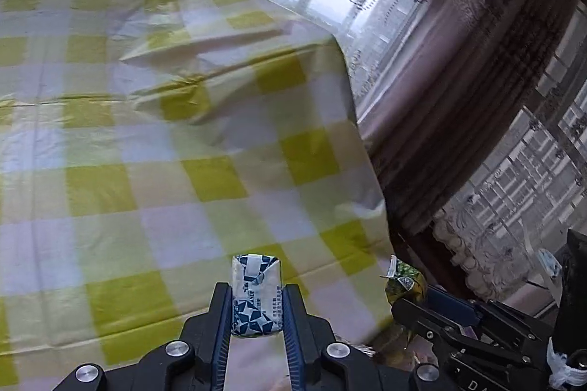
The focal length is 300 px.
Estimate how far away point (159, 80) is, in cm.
31.5
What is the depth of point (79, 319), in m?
0.150
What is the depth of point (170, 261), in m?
0.208
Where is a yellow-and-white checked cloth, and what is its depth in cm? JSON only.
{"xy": [114, 121], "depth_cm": 27.3}
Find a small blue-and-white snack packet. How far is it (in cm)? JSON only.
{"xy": [255, 292], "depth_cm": 11.5}
